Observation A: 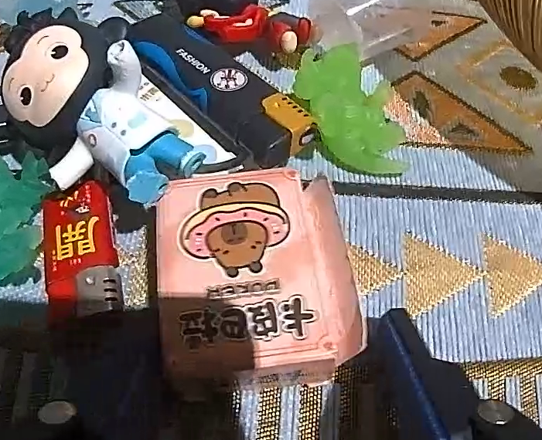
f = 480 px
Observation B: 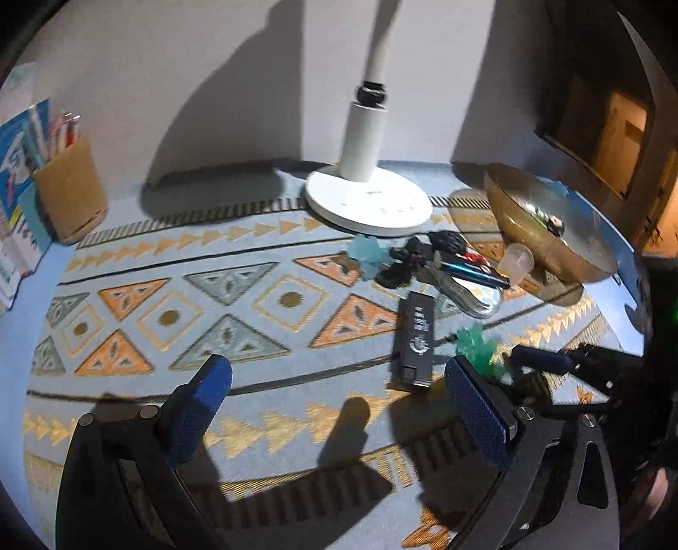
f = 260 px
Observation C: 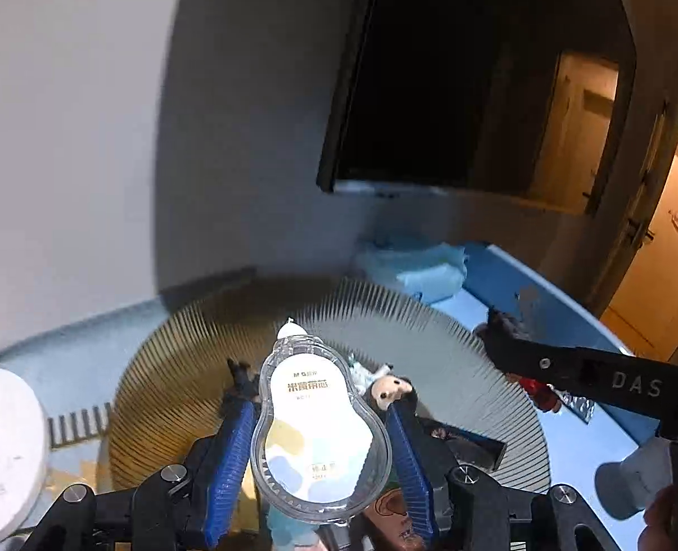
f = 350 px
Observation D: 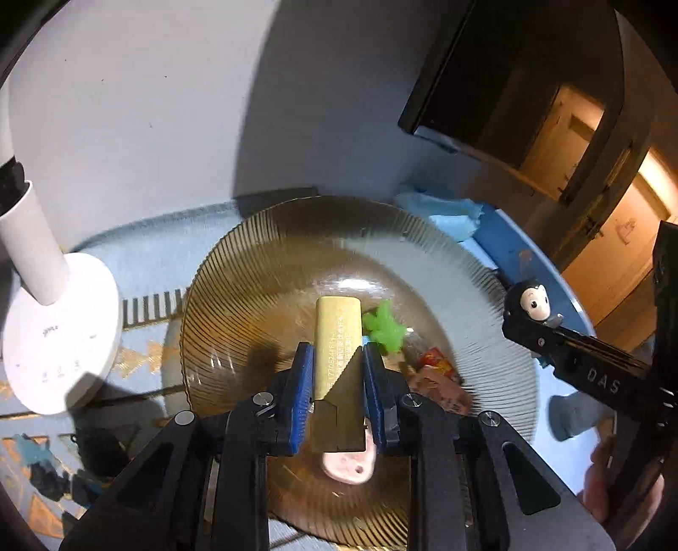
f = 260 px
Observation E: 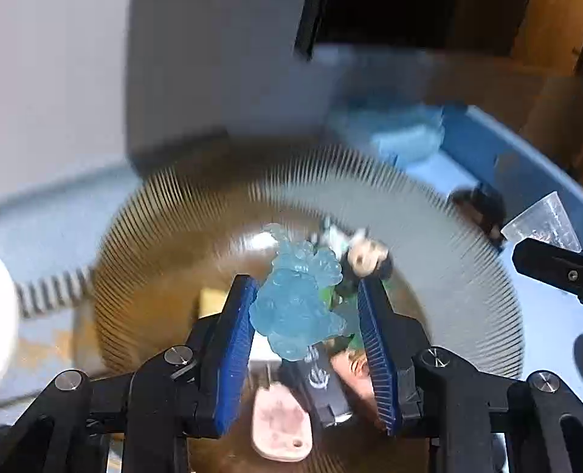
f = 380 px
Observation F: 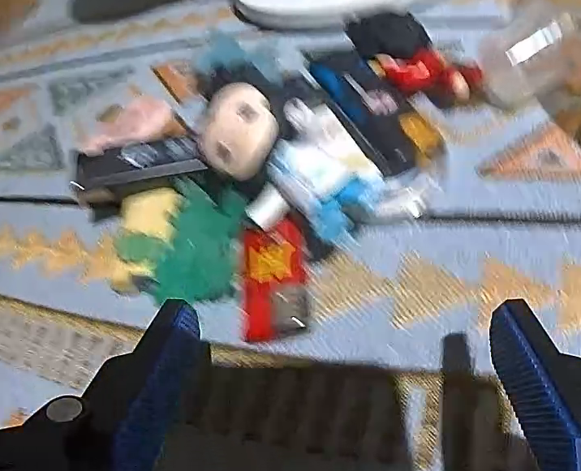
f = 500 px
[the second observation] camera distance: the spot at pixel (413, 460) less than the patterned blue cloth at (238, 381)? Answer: Yep.
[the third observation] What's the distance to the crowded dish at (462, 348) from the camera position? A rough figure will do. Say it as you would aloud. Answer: Twenty-seven centimetres.
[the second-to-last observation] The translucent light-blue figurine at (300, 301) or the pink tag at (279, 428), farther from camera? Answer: The pink tag.
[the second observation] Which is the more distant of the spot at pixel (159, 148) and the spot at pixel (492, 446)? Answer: The spot at pixel (159, 148).
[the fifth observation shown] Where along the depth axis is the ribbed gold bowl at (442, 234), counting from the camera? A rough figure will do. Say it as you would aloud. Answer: Twenty-nine centimetres.
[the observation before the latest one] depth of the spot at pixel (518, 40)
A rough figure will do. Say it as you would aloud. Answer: Thirty-five centimetres.
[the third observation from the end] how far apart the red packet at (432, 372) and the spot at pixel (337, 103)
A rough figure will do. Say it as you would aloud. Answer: Twenty-seven centimetres.
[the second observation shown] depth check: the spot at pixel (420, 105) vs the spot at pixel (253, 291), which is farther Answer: The spot at pixel (420, 105).
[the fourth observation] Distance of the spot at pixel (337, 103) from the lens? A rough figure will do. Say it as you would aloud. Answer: Twenty-two centimetres.
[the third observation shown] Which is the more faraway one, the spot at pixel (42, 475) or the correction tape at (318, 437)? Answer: The spot at pixel (42, 475).
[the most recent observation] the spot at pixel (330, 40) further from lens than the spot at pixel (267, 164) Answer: Yep.
